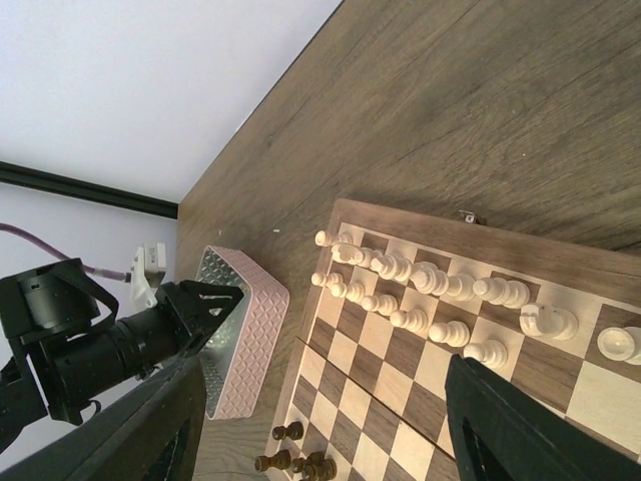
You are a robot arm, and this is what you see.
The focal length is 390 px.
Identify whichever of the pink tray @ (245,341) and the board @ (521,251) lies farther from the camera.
The pink tray.
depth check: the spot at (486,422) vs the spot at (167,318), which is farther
The spot at (167,318).
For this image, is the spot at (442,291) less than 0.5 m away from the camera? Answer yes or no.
Yes.
